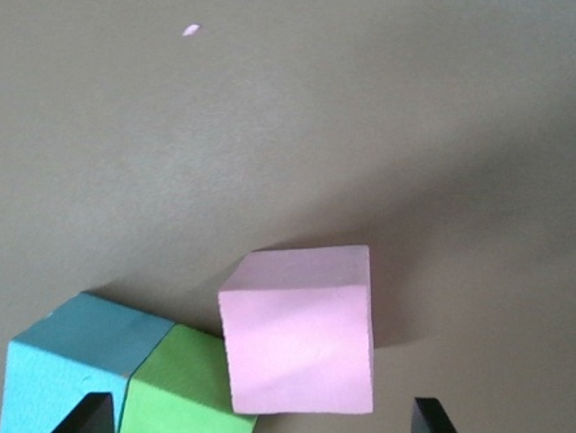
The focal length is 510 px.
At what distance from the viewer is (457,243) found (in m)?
0.26

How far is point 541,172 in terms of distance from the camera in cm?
24.3

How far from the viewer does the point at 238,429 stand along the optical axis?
22.9cm

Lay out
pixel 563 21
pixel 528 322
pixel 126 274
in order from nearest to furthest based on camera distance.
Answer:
pixel 563 21 < pixel 528 322 < pixel 126 274

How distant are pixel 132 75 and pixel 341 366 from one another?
0.18 meters

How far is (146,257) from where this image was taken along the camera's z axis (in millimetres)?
282

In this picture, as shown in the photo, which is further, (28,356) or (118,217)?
(118,217)

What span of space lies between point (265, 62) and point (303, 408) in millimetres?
164

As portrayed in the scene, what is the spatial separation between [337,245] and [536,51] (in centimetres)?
13.1

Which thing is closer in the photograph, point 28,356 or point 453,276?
point 28,356

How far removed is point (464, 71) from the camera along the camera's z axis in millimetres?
238

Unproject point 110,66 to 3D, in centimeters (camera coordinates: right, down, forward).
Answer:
(-9.1, -7.7, 26.1)

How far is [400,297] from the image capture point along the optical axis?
0.27m

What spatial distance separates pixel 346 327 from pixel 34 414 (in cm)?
15.7

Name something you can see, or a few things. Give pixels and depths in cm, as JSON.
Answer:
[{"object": "green block", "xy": [180, 421], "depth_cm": 23.2}]

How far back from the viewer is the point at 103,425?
143 mm

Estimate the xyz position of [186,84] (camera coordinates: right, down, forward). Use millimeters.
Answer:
(-51, -66, 258)

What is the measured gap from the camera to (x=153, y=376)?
238mm
